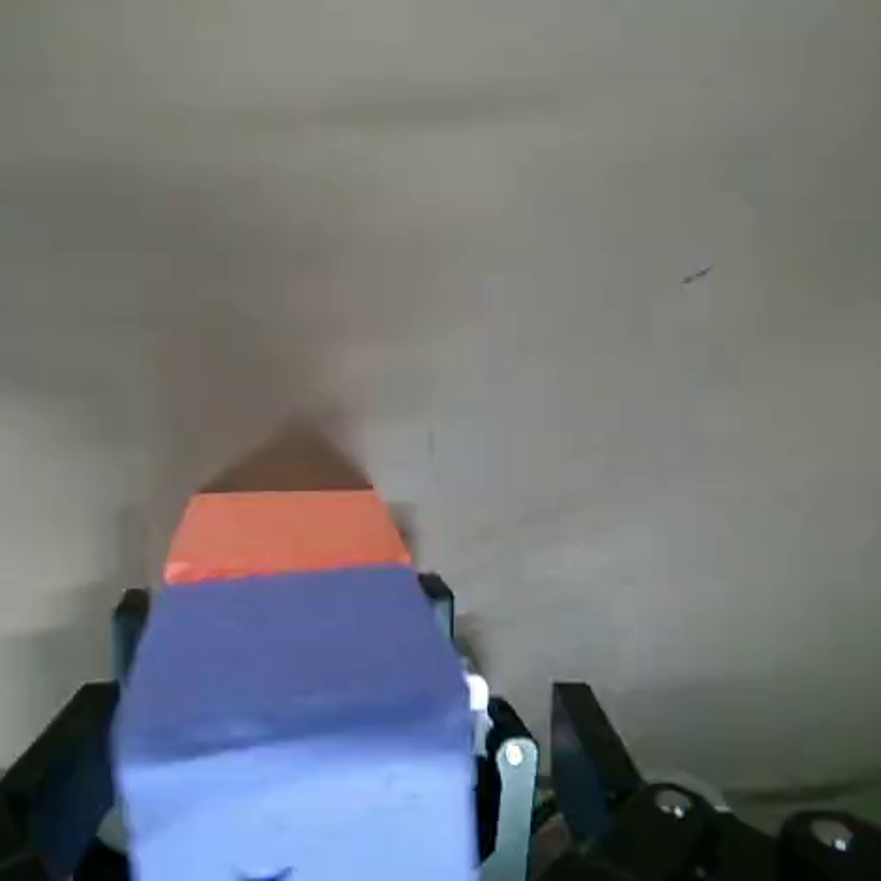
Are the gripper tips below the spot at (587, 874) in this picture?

no

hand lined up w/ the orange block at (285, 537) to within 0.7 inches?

no

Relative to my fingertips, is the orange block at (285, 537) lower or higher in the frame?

higher

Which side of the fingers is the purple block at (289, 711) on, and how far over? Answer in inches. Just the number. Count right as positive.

-0.2

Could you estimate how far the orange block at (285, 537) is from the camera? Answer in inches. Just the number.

7.3

